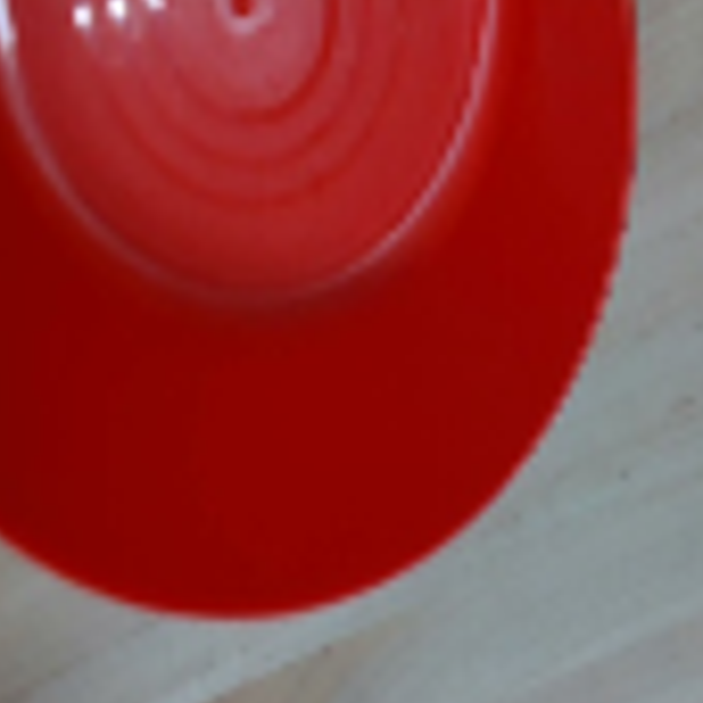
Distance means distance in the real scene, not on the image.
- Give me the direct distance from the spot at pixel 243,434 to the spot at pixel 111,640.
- ~8.5 centimetres
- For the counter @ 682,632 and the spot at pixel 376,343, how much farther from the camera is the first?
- ~7.0 centimetres
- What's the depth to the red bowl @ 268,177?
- ~19.5 centimetres
